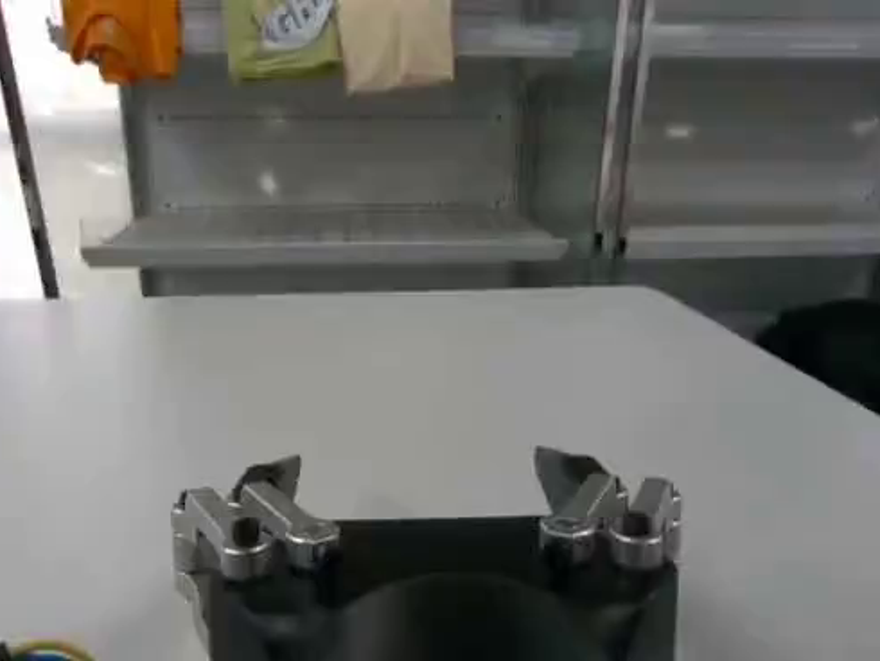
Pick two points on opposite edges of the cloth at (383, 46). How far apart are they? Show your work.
True span: about 18.8 cm
Endpoints: (342, 46), (453, 46)
Apparent span = 453 - 342 = 111 px
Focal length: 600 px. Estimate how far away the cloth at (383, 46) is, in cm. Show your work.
Distance = focal length * true span / apparent span = 600 * 18.8 / 111 = 101.6 cm
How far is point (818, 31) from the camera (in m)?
1.093
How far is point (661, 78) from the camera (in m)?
1.373
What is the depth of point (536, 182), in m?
1.398
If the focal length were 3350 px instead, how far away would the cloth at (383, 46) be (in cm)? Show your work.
Distance = focal length * true span / apparent span = 3350 * 18.8 / 111 = 567.4 cm
